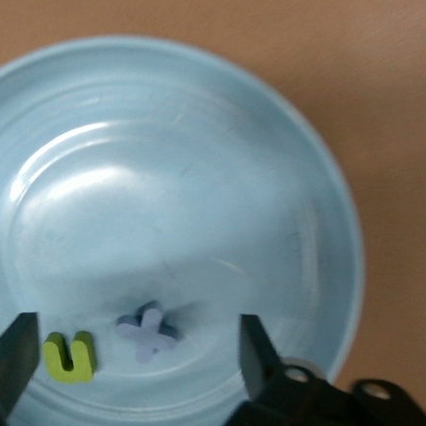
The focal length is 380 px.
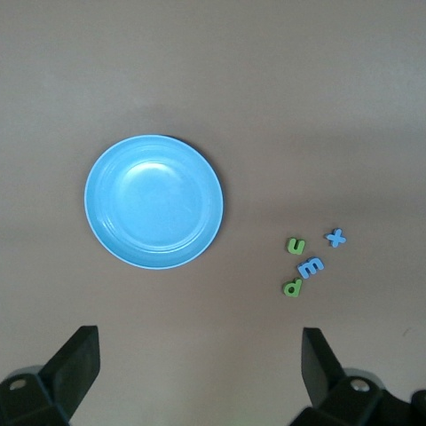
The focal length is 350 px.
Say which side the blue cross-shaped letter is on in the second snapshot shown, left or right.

right

